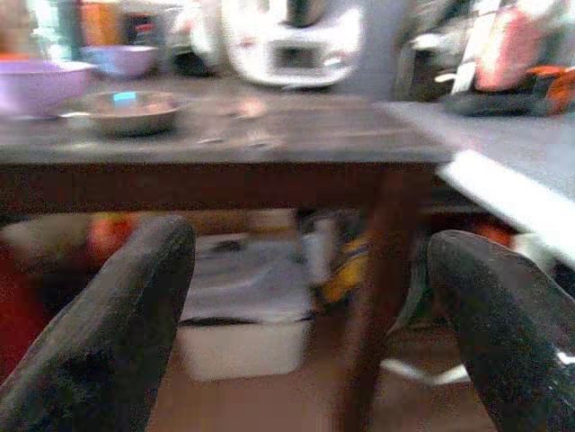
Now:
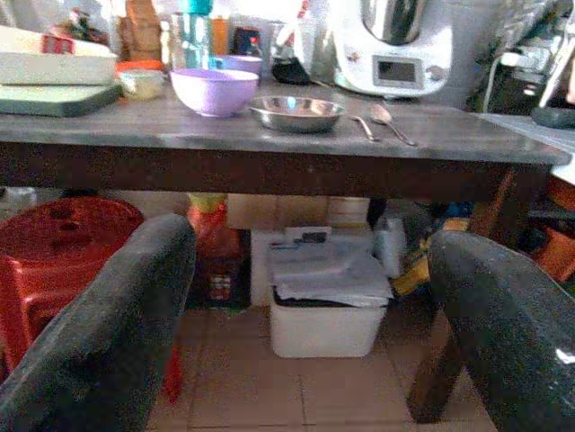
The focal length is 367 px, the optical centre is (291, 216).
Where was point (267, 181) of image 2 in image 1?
[91, 197]
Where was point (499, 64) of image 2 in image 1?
[414, 47]
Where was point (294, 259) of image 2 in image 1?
[205, 272]
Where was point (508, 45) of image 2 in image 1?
[423, 27]
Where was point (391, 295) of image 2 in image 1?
[310, 306]
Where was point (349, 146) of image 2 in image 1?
[177, 150]
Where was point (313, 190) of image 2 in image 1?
[156, 204]
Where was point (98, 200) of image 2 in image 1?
out of view
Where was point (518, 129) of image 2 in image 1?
[419, 119]
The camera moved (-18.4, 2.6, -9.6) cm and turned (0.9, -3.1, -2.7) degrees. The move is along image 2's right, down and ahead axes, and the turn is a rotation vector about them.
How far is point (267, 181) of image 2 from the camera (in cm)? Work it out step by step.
In image 1: (91, 197)
Lens distortion: small
Without the rotation = (91, 197) rotated by (-0.9, 3.1, 2.7) degrees = (117, 195)
Disparity in x = 117 − 267 = -150 px
Pixels from centre = 117 − 291 = -174 px
Depth = (focal length × move right − pixels from centre × move ahead) / disparity = (367 × (-18.4) − (-174) × (-9.6)) / (-150) = (-6752.8 − 1670.4) / (-150) = -8423.2 / (-150) = 56.2 cm
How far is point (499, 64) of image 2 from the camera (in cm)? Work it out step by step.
In image 1: (414, 47)
Lens distortion: small
Without the rotation = (414, 47) rotated by (-0.9, 3.1, 2.7) degrees = (443, 57)
Disparity in x = 443 − 499 = -56 px
Pixels from centre = 443 − 291 = 152 px
Depth = (focal length × move right − pixels from centre × move ahead) / disparity = (367 × (-18.4) − 152 × (-9.6)) / (-56) = (-6752.8 − (-1459.2)) / (-56) = -5293.6 / (-56) = 94.5 cm
